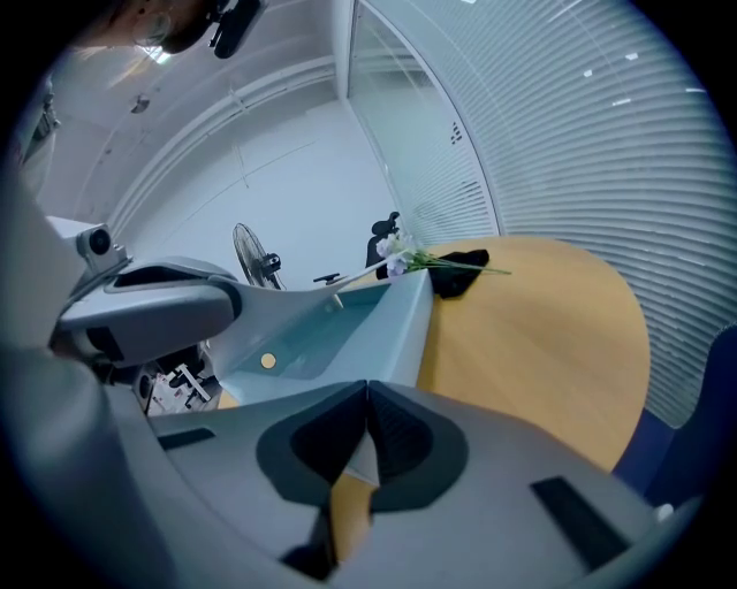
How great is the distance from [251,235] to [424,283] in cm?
146.0

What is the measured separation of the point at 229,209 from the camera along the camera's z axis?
1511mm

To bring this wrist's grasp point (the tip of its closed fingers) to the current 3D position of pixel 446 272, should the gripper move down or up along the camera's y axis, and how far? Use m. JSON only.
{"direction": "up", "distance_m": 0.098}

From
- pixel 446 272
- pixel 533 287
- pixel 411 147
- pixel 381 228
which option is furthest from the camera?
pixel 381 228

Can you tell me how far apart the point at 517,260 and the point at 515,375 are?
32.9 centimetres

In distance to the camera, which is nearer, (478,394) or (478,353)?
(478,394)

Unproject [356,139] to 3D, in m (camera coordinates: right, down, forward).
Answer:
(-0.160, -1.619, 1.461)

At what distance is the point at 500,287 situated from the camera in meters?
0.265

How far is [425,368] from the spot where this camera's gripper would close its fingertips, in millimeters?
104

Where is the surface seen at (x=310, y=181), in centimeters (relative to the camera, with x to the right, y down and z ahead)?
(-63.3, -116.5, 155.1)

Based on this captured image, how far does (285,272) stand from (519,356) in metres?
1.962

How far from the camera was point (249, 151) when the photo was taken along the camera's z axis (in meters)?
1.384

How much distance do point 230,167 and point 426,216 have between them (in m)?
2.217

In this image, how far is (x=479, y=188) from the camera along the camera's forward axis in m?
0.582

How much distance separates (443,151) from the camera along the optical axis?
2.148 feet

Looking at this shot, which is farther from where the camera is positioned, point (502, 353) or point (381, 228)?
point (381, 228)

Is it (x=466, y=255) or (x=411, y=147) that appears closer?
(x=466, y=255)

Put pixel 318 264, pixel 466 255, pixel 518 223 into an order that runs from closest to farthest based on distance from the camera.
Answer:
pixel 466 255, pixel 518 223, pixel 318 264

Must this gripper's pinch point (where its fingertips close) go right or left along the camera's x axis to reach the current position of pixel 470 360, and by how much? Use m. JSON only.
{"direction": "right", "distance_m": 0.113}

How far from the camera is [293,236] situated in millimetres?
1670

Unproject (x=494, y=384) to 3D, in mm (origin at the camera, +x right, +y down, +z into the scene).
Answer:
(111, 83, 127)

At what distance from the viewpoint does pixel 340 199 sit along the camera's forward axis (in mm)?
1615

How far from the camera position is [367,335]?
7.04 inches

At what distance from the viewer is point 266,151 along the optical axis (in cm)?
141.7

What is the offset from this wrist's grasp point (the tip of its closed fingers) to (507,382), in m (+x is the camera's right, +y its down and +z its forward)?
(0.129, 0.027, 0.016)

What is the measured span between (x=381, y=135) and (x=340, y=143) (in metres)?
0.611

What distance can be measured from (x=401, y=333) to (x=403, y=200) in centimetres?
148.6
